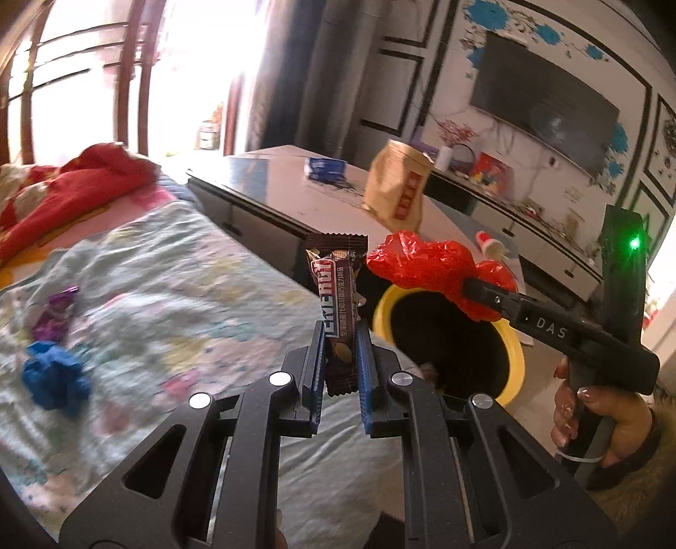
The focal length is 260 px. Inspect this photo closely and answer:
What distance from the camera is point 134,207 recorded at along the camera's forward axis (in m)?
0.341

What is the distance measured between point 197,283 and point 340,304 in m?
0.214

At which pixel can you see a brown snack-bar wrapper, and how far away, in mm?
(338, 308), 105 mm

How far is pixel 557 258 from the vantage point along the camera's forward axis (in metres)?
1.409

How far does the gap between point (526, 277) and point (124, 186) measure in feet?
7.461

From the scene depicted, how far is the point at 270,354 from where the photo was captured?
211 millimetres

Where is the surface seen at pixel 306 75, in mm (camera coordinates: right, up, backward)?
(-242, 1473, -1570)

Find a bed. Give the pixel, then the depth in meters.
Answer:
(178, 296), 0.233 meters

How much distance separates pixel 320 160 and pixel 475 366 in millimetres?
896

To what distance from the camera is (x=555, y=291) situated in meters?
1.514

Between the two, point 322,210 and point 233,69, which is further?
point 233,69

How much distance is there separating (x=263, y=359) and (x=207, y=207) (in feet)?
2.782

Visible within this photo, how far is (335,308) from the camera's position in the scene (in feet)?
0.344

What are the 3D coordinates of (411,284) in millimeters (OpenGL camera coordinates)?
(59, -12, -205)

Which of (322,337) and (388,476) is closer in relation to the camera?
(322,337)

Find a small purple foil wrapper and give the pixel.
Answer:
(57, 313)

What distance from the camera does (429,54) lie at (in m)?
1.532

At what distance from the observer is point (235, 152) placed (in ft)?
5.637

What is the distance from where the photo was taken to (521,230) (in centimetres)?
150.3

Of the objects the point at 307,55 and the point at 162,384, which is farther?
the point at 307,55

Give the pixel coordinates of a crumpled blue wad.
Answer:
[55,380]
